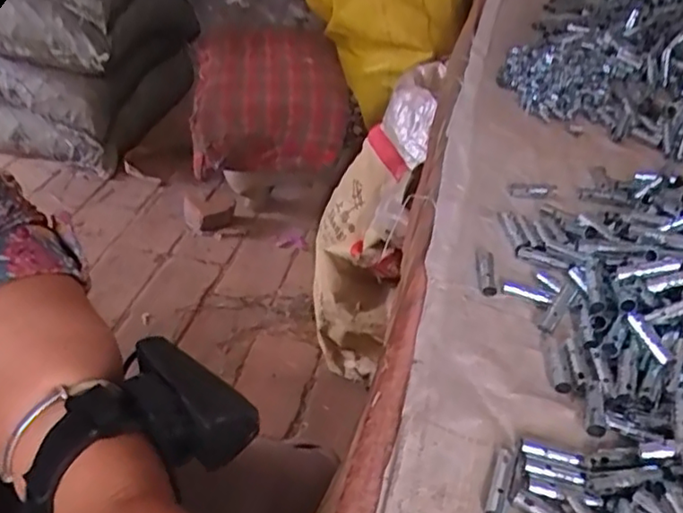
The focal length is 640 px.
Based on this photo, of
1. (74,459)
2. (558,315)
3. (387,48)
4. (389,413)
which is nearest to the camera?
(74,459)

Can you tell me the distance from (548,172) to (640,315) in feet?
0.587

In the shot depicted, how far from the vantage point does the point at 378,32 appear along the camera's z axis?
0.981 metres

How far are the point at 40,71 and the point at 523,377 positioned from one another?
103.3cm

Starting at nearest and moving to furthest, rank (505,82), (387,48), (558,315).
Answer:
(558,315), (505,82), (387,48)

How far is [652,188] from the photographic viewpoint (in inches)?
20.69

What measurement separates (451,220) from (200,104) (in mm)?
606

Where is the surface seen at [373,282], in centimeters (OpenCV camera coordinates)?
(4.4, 3.7, 88.0)

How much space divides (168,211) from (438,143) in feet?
2.281

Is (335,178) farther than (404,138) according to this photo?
Yes

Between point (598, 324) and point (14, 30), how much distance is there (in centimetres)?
102.5

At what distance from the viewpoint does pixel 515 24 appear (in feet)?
2.118

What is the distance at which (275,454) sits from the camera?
39.9 centimetres

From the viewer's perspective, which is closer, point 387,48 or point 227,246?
point 387,48

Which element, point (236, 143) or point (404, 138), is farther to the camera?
point (236, 143)

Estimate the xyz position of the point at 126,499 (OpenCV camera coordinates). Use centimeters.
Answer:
(-8.2, 9.2, 24.2)

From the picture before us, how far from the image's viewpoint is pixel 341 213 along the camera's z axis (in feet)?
3.288

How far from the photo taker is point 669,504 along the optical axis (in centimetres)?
31.6

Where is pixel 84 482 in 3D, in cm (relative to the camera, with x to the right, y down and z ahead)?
(-10.3, 9.0, 25.4)

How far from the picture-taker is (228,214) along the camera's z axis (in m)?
1.166

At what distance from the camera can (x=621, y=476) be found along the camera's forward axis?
336 millimetres

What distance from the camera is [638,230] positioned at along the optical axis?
468 millimetres

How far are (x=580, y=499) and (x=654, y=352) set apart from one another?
0.371ft
